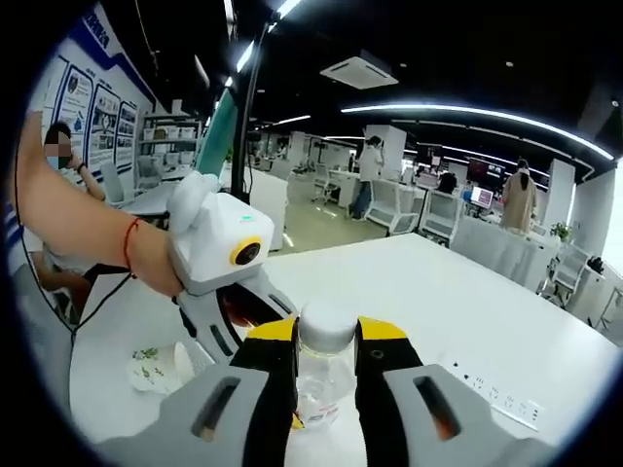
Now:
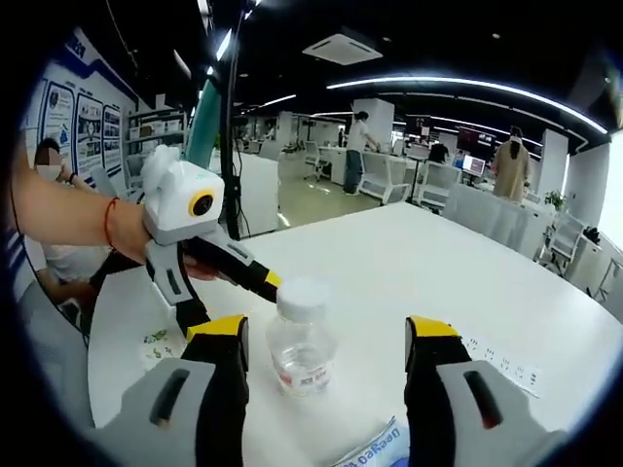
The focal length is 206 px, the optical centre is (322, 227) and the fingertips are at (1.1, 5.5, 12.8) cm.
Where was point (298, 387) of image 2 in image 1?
[306, 423]
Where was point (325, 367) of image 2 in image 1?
[338, 404]
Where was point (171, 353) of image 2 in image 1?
[162, 374]
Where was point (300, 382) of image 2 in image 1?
[309, 418]
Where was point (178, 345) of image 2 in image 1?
[170, 367]
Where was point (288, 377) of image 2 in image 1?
[299, 411]
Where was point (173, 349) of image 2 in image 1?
[164, 371]
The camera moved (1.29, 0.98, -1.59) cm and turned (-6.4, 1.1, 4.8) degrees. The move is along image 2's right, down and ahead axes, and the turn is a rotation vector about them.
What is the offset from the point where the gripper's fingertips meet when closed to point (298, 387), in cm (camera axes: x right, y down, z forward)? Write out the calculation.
Match in image 1: (306, 423)
Lens distortion: too large to triangulate
Estimated depth ≈ 14.3 cm
Right of the camera ≈ -2.2 cm
Down from the camera ≈ 14.6 cm
From the fingertips = (right, down, depth) − fingertips = (-2.2, 14.6, 14.3) − (1.1, 5.5, 12.8) = (-3.3, 9.1, 1.5) cm
Would closing now pinch that exact spot? no
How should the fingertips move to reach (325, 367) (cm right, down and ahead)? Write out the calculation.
Match in image 1: (338, 404)
Lens distortion: too large to triangulate
Estimated depth ≈ 14.0 cm
Right of the camera ≈ 0.2 cm
Down from the camera ≈ 11.5 cm
From the fingertips = (right, down, depth) − fingertips = (0.2, 11.5, 14.0) − (1.1, 5.5, 12.8) = (-0.9, 6.0, 1.2) cm
Would closing now pinch that exact spot? no
